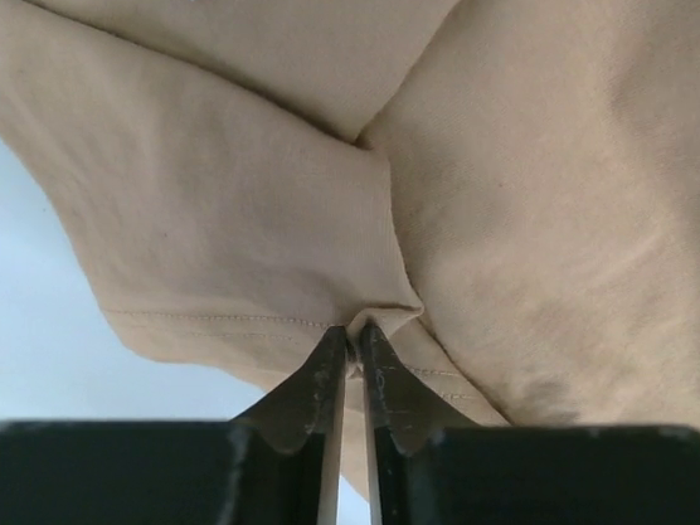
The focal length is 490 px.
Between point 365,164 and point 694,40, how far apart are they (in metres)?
0.07

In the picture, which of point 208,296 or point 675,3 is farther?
point 208,296

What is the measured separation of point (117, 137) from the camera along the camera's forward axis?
0.13 meters

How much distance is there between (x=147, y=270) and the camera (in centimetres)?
15.3

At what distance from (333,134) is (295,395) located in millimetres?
63

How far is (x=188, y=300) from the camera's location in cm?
15.8

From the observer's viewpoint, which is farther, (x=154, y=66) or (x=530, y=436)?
(x=154, y=66)

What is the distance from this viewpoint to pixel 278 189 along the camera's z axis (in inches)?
4.80

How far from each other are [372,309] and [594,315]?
0.06 m

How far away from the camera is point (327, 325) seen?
0.15m

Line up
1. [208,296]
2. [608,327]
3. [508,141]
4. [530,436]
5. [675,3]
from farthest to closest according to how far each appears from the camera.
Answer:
1. [208,296]
2. [608,327]
3. [508,141]
4. [675,3]
5. [530,436]

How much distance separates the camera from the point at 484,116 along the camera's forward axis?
0.354 feet

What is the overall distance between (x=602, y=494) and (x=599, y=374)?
0.406ft

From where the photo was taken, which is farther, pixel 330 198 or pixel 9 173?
pixel 9 173

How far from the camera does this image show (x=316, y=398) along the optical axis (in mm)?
90

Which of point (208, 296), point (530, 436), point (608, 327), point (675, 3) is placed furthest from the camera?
point (208, 296)

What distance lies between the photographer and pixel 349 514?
247 millimetres

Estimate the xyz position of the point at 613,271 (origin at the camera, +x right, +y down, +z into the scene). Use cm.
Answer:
(6.7, 0.2, 12.3)

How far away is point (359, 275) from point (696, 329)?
3.57 inches

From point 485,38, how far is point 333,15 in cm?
3.2

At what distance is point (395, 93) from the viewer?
0.364 ft

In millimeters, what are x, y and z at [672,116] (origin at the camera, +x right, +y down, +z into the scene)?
(66, -30, 100)

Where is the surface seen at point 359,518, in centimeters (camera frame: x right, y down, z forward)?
(0.5, 13.2, 24.9)
